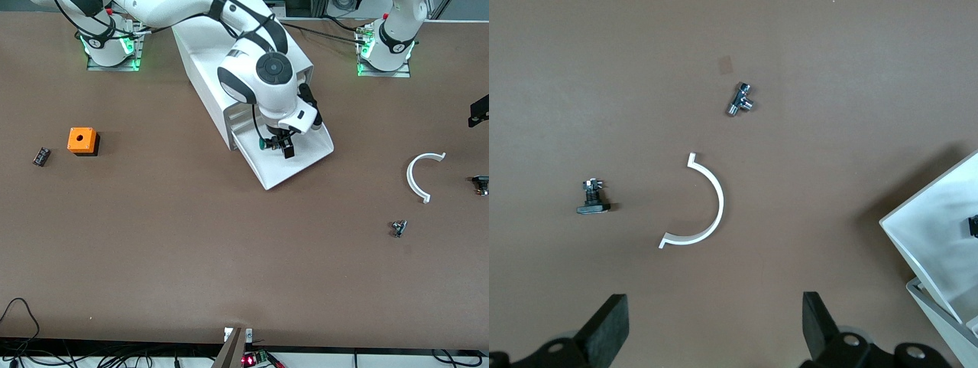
* **the white curved plastic strip at (720, 203) forward offset from the jaw tips along the gripper's axis (centimetres):** 39.9
